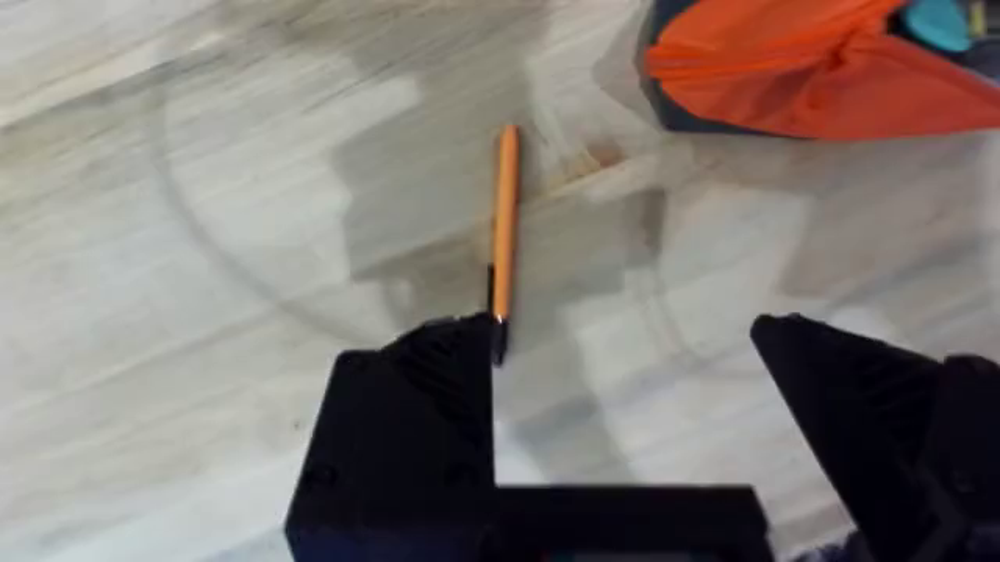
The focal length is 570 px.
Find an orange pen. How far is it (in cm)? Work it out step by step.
Position in the image: (508, 163)
Edge pixels: (496, 364), (510, 126)
Apparent size = √((510 − 496)² + (364 − 126)²) = 238 px
Physical size ≈ 14.6 cm
Depth = focal length × physical size / apparent size = 570 × 14.6 / 238 = 35.0 cm
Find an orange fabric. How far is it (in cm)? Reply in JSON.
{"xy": [783, 67], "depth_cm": 26.0}
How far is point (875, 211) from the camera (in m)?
0.381
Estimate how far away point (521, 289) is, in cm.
35.6
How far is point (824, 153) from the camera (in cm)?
36.3
